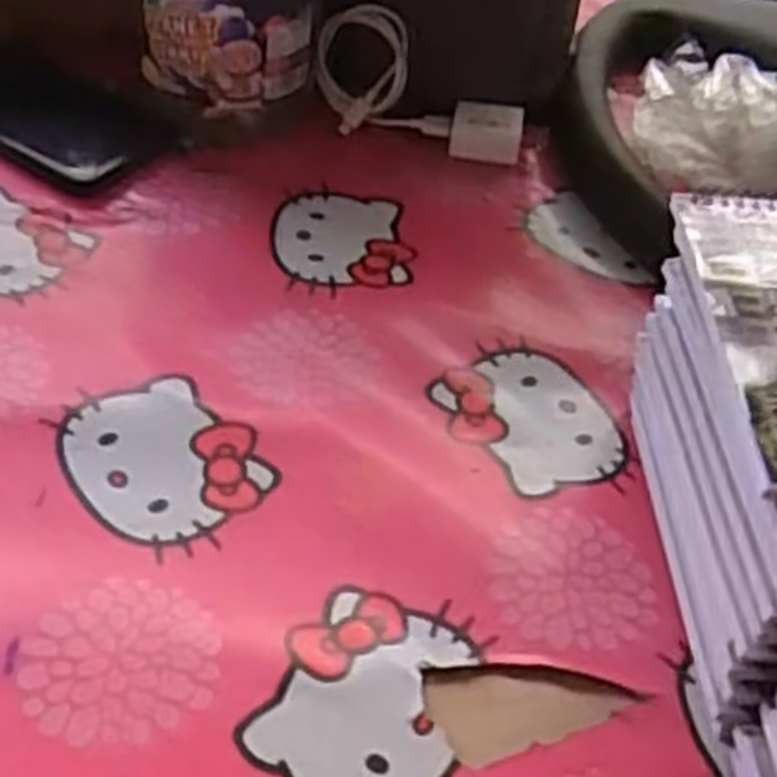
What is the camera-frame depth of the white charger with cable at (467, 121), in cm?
65.2
